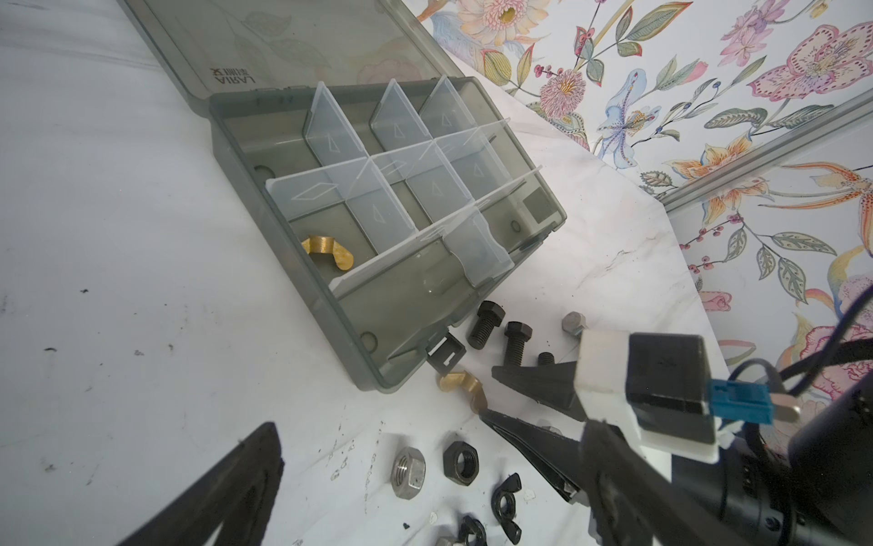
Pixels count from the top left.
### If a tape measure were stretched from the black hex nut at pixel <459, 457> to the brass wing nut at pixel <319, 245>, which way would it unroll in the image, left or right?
left

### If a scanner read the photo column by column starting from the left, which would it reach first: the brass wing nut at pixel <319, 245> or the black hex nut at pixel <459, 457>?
the brass wing nut

